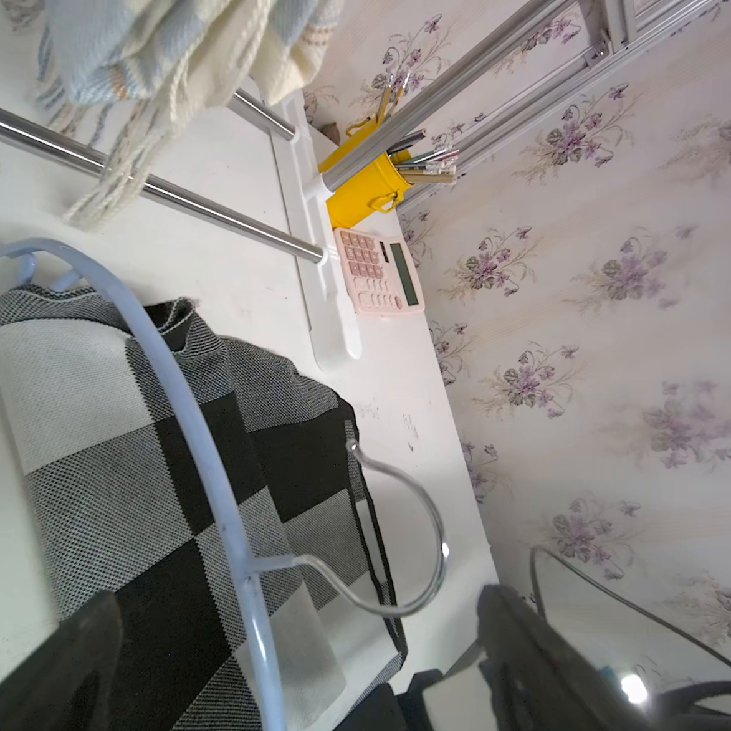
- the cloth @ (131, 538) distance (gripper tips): 0.180 meters
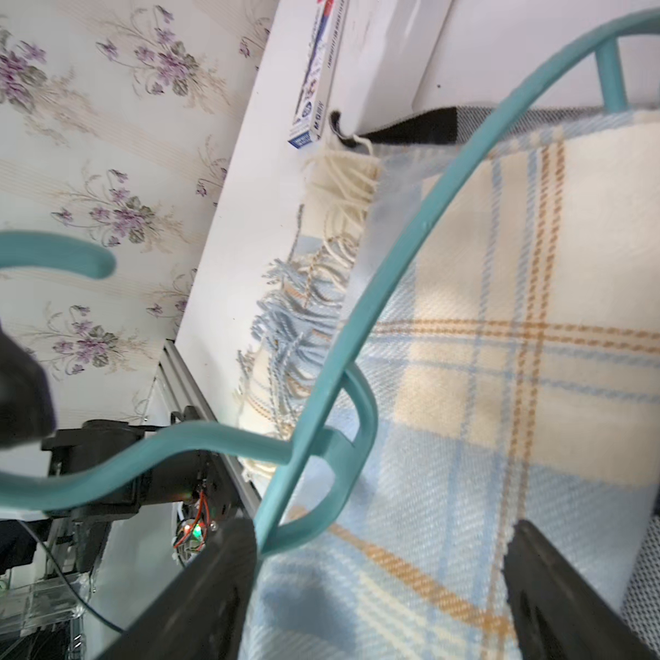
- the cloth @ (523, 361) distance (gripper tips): 0.083 meters
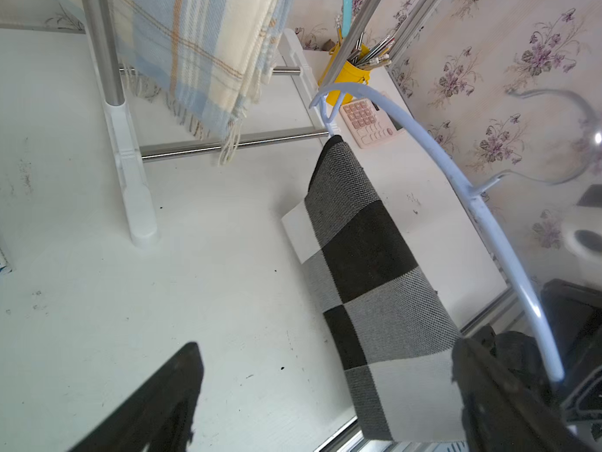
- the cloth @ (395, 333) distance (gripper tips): 0.243 meters
